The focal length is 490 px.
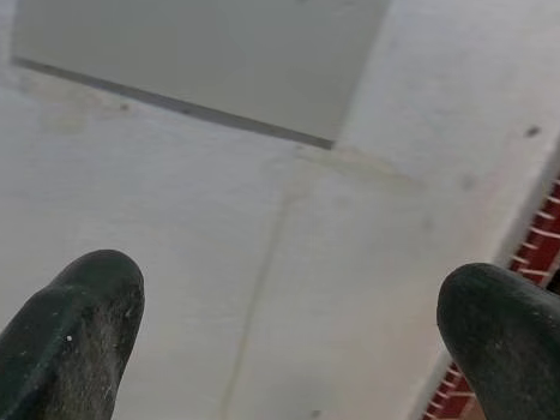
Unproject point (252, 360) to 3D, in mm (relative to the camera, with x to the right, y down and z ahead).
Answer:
(-35, 189, 601)

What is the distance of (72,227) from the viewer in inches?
18.44

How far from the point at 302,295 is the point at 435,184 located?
0.652 ft

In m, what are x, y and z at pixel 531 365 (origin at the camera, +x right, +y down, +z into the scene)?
(0.038, 0.024, 0.075)

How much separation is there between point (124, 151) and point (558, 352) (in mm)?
429

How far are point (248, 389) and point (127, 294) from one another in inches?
22.62

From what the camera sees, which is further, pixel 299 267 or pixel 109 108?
pixel 299 267

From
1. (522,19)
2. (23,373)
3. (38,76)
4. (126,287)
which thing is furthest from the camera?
(522,19)

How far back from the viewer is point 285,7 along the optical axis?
16.97 inches

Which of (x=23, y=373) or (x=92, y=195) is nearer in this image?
(x=23, y=373)

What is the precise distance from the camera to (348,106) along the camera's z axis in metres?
0.489

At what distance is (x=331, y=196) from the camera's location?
20.90 inches

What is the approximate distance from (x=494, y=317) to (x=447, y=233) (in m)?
0.535

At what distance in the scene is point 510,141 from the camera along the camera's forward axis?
0.566m

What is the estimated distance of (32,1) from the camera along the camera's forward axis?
1.249 feet

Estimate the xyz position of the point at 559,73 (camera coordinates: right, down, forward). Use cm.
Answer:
(30.3, -14.7, 55.0)

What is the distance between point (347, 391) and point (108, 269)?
0.648 meters

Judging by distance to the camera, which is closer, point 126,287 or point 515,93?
point 126,287

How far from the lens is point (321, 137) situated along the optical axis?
1.625 feet

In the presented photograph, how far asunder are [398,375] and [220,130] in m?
0.444

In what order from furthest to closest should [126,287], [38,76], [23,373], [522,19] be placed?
[522,19], [38,76], [126,287], [23,373]

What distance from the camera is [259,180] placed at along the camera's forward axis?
49.9 cm

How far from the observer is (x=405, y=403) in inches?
28.30
